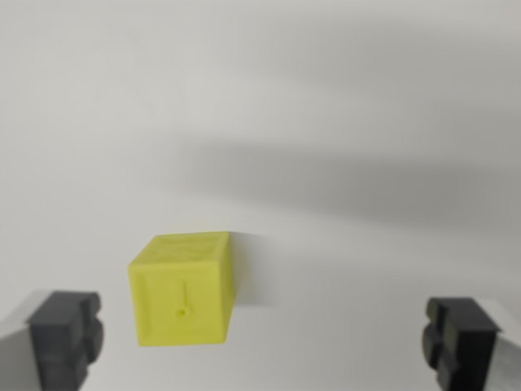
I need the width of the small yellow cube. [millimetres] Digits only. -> 66
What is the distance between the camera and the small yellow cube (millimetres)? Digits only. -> 245
